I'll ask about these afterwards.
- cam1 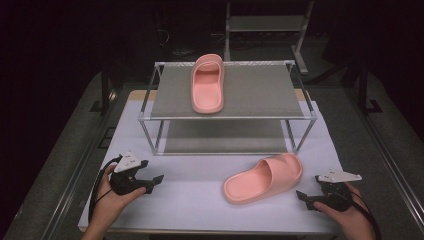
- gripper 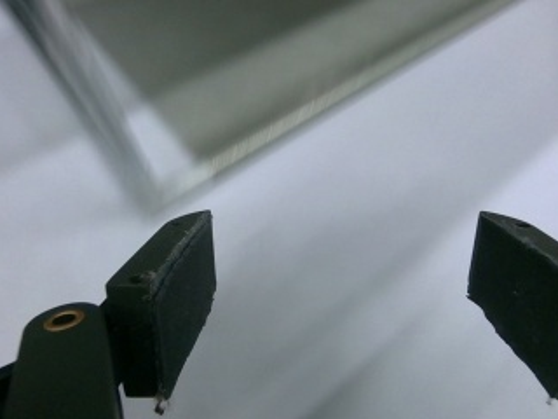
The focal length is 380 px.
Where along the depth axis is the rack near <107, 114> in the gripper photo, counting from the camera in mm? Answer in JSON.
{"result_mm": 213}
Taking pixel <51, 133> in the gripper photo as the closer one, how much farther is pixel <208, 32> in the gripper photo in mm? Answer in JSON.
{"result_mm": 38}
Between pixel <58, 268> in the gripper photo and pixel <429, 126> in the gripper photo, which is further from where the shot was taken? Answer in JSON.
{"result": "pixel <429, 126> in the gripper photo"}
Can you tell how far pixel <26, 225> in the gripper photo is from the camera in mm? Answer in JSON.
{"result_mm": 179}
